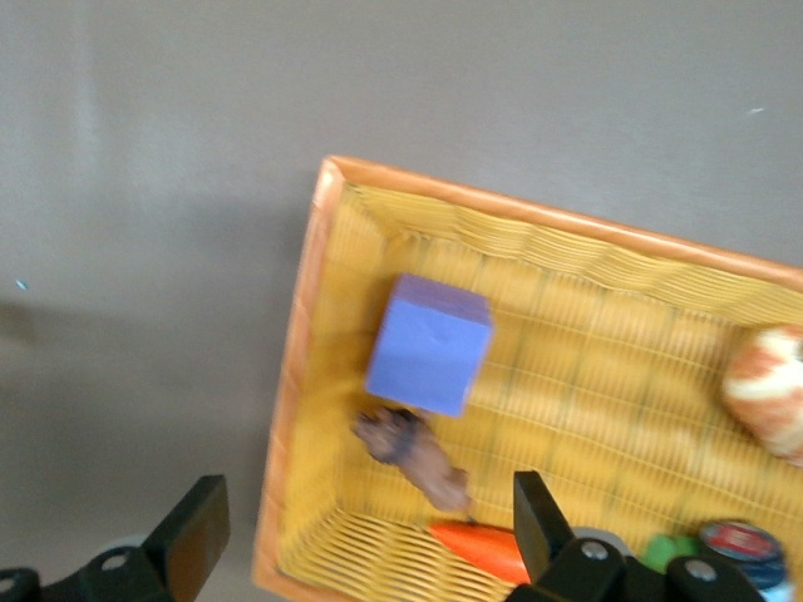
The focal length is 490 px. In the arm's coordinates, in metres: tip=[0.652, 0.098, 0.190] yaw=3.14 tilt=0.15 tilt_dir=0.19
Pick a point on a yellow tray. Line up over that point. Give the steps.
Yellow tray: at (301, 375)
Going straight down, the gripper lands at: (414, 376)
Gap right in the image ≈ -0.067 m
Gap up in the image ≈ -0.001 m
Image right, in the arm's axes = (cos(yaw), sin(yaw)) = (cos(3.14), sin(3.14)) = (-1.000, 0.002)
Image up, in the arm's axes = (-sin(yaw), cos(yaw)) = (-0.002, -1.000)
Move = gap right · image right + gap up · image up = -0.067 · (-1.000, 0.002) + (-0.001) · (-0.002, -1.000) = (0.067, 0.001) m
New position = tip + move = (0.652, 0.098) + (0.067, 0.001) = (0.719, 0.099) m
Distance to move = √(0.067² + 0.001²) = 0.067 m
Lined up before moving (within 0.02 m)? 0.067 ≥ 0.02, so no
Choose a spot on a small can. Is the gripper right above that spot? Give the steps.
Small can: at (739, 547)
Going straight down, the gripper lands at: (414, 376)
Gap right in the image ≈ 0.206 m
Gap up in the image ≈ -0.122 m
Image right, in the arm's axes = (cos(yaw), sin(yaw)) = (cos(3.14), sin(3.14)) = (-1.000, 0.002)
Image up, in the arm's axes = (-sin(yaw), cos(yaw)) = (-0.002, -1.000)
Move = gap right · image right + gap up · image up = 0.206 · (-1.000, 0.002) + (-0.122) · (-0.002, -1.000) = (-0.206, 0.122) m
New position = tip + move = (0.652, 0.098) + (-0.206, 0.122) = (0.446, 0.220) m
Distance to move = √((-0.206)² + 0.122²) = 0.239 m
Lined up (within 0.02 m)? 0.239 ≥ 0.02, so no
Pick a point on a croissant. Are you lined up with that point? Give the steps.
Croissant: at (769, 389)
Going straight down, the gripper lands at: (414, 376)
Gap right in the image ≈ 0.206 m
Gap up in the image ≈ -0.011 m
Image right, in the arm's axes = (cos(yaw), sin(yaw)) = (cos(3.14), sin(3.14)) = (-1.000, 0.002)
Image up, in the arm's axes = (-sin(yaw), cos(yaw)) = (-0.002, -1.000)
Move = gap right · image right + gap up · image up = 0.206 · (-1.000, 0.002) + (-0.011) · (-0.002, -1.000) = (-0.206, 0.011) m
New position = tip + move = (0.652, 0.098) + (-0.206, 0.011) = (0.446, 0.109) m
Distance to move = √((-0.206)² + 0.011²) = 0.206 m
Lined up (within 0.02 m)? 0.206 ≥ 0.02, so no
